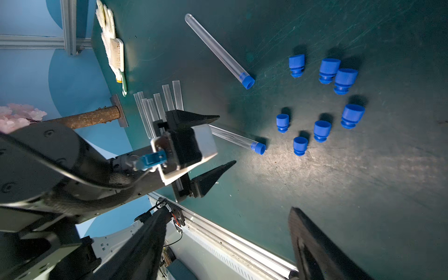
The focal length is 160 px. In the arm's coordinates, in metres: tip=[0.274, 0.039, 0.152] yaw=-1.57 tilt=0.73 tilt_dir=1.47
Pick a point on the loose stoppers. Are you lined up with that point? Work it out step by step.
Loose stoppers: at (322, 131)
Going straight down, the gripper lands at: (301, 140)
Offset right in the image ≈ 0.020 m
Offset up in the image ≈ 0.019 m
Image right, in the arm's axes = (cos(yaw), sin(yaw)) = (cos(-1.57), sin(-1.57)) = (0.001, -1.000)
Image up, in the arm's axes = (-sin(yaw), cos(yaw)) = (1.000, 0.001)
Move = offset right × image right + offset up × image up = 0.020 × (0.001, -1.000) + 0.019 × (1.000, 0.001) = (0.019, -0.020) m
Target = tip + move = (0.274, 0.039) + (0.019, -0.020) = (0.293, 0.019) m
Length of the move = √(0.019² + (-0.020)²) = 0.028 m
Lined up (within 0.02 m)? 0.028 ≥ 0.02, so no
